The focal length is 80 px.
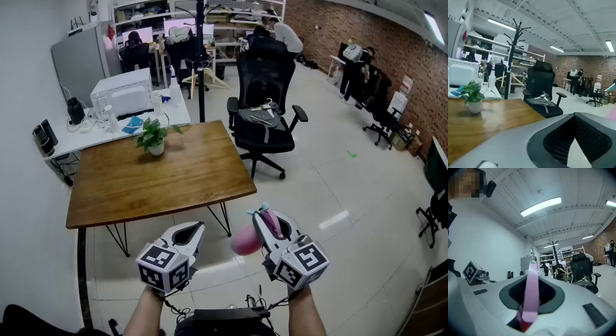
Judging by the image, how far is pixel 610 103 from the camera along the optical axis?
258.4cm

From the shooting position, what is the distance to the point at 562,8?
5.196ft

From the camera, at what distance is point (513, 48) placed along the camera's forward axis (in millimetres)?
1163

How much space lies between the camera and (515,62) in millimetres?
3845

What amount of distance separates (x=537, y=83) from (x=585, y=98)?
3.006 metres

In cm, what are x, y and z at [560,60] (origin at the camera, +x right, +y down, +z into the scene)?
(176.1, -150.7, 511.9)

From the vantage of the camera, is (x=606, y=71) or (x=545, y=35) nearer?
(x=606, y=71)

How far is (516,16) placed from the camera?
2.648m

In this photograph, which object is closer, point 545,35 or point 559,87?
point 545,35

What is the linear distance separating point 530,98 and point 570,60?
4154mm

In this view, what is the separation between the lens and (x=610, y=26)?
4.420ft

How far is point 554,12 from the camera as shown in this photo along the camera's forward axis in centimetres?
187.9

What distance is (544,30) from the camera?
10.617 ft

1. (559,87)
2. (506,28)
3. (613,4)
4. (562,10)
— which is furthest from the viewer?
(559,87)

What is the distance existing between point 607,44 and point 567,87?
119.44 inches

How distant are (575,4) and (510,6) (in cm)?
184.0

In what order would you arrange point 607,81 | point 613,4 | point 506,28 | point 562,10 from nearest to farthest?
1. point 613,4
2. point 562,10
3. point 607,81
4. point 506,28

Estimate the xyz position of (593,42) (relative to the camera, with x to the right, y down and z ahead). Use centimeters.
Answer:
(262.3, -188.3, 276.9)

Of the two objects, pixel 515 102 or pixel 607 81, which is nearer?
pixel 515 102

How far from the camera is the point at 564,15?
73.61 inches

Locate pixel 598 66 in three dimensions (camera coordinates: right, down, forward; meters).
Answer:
(3.142, -0.793, 3.112)

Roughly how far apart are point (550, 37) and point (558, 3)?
92.67 inches

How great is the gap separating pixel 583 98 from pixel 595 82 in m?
0.989
